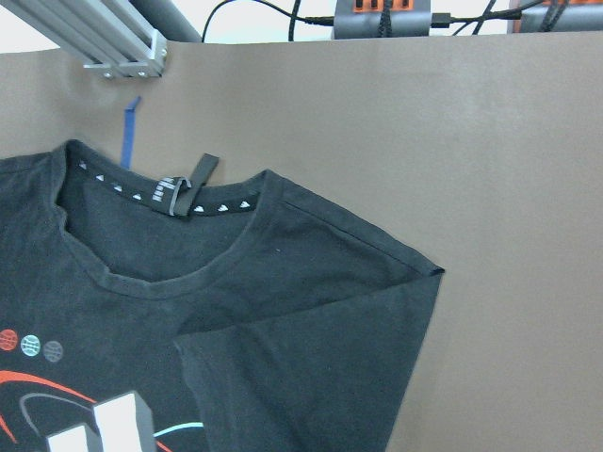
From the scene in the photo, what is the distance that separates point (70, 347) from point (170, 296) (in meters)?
0.10

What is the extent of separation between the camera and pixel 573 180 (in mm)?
314

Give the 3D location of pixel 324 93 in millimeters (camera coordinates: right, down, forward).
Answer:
(18, -107, 355)

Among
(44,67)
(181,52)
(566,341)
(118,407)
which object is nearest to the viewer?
(566,341)

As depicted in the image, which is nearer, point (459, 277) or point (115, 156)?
point (459, 277)

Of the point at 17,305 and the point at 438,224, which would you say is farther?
the point at 17,305

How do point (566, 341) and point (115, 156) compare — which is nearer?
point (566, 341)

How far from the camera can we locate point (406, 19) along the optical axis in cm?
38.2

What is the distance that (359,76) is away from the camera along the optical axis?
35.2 cm

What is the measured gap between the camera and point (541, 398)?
0.30 metres

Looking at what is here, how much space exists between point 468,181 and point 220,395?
0.25 m

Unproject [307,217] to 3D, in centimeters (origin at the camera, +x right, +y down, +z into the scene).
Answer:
(0.4, -0.6, 33.9)

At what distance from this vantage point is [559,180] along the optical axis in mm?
316

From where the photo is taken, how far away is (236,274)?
0.35 metres

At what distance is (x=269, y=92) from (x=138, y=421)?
0.945ft

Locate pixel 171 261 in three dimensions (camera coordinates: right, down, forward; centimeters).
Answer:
(-10.8, 3.0, 36.0)

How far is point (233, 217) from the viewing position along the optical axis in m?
0.35

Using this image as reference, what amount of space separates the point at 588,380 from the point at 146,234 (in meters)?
0.35

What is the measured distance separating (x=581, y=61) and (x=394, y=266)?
0.21m

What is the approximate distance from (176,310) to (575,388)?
298 mm

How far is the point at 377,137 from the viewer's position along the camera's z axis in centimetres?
34.4

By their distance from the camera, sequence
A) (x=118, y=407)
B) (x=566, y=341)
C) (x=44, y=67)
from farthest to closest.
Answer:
(x=44, y=67) → (x=118, y=407) → (x=566, y=341)

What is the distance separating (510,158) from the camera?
1.063 ft
